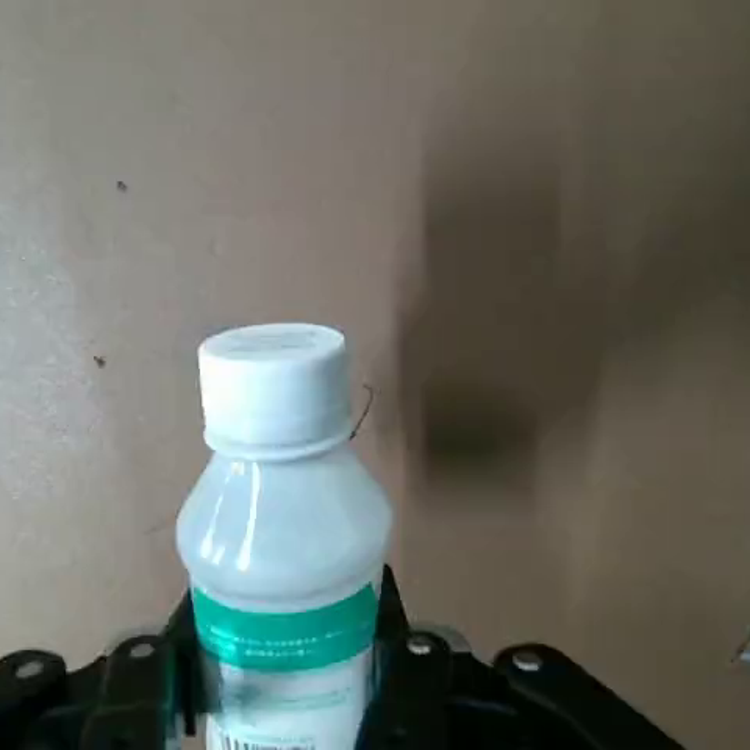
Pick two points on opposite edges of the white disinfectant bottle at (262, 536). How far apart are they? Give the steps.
True size ≈ 4.1 cm
Opposite edges: (177, 536), (388, 536)
Size in the image = 388 − 177 = 211 px
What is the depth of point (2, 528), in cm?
22.5
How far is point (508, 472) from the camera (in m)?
0.195
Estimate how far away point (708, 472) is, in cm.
18.9
